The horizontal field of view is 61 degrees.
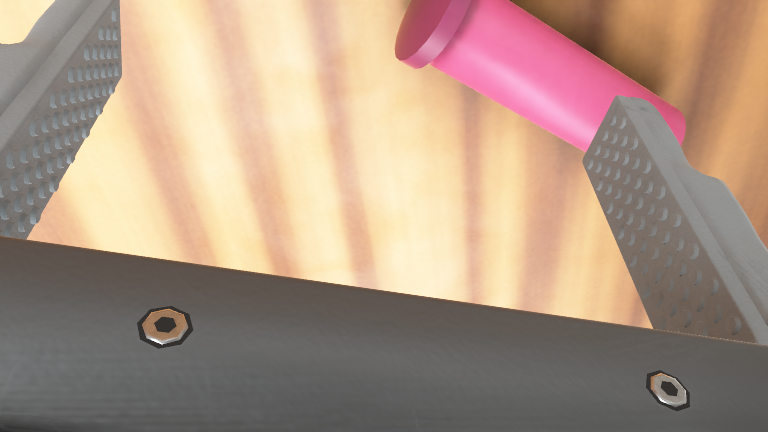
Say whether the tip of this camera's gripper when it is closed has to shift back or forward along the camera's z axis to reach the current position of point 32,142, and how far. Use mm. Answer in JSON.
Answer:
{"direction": "back", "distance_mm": 48}

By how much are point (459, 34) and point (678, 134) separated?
0.08m

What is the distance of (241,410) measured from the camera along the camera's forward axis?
0.179 feet

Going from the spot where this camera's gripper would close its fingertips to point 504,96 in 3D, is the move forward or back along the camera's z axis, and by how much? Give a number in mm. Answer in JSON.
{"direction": "forward", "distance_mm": 37}

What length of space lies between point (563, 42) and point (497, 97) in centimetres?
2.4

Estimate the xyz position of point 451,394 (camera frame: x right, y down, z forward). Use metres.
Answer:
(0.006, 0.017, 0.061)

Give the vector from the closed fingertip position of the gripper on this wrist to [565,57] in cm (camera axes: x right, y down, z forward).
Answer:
(5.3, -1.4, 3.3)

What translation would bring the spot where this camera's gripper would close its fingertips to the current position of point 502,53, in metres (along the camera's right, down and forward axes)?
(0.034, -0.014, 0.026)

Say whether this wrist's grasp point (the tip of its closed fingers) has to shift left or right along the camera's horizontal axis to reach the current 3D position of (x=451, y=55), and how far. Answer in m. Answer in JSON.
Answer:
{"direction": "right", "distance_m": 0.021}

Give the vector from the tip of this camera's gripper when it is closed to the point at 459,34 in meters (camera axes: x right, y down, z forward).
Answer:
(0.022, -0.018, 0.023)

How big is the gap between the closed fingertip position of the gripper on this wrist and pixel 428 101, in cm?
7.0

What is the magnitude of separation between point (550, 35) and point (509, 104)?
0.86 inches

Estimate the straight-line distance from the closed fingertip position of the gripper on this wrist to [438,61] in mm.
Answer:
37

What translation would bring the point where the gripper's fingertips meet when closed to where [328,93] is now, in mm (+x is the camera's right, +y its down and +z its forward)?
(-16, -10, 64)

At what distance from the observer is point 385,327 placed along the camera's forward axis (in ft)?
0.21

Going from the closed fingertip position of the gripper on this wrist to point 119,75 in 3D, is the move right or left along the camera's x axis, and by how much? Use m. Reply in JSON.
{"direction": "left", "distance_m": 0.056}

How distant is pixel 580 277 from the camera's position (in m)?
0.27

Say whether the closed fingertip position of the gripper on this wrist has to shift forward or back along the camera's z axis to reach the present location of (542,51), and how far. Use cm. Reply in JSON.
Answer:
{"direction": "forward", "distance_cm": 3.0}

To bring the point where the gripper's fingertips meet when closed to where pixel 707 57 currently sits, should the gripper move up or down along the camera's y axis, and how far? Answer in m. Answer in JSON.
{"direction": "up", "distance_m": 0.020}

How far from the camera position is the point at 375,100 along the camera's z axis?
216 millimetres
